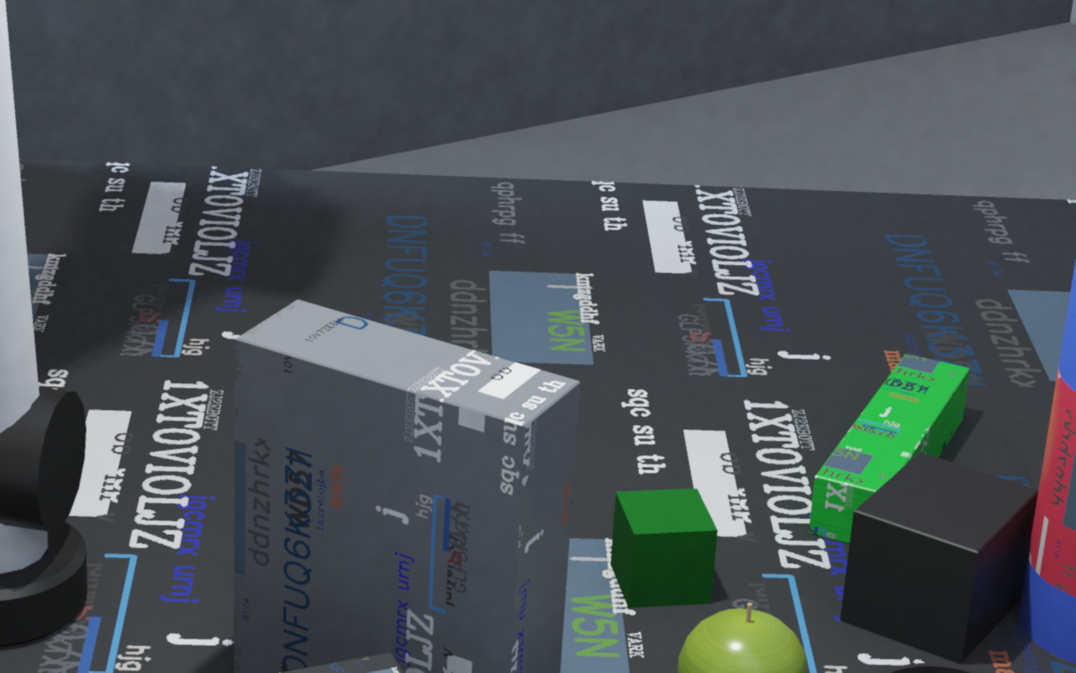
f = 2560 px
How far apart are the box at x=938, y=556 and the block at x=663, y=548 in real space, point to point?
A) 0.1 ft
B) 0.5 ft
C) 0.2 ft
B
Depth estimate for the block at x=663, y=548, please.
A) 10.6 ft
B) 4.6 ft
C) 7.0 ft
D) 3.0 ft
B
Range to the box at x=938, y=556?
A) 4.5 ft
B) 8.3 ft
A
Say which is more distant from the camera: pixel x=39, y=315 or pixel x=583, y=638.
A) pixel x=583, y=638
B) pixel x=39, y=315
B
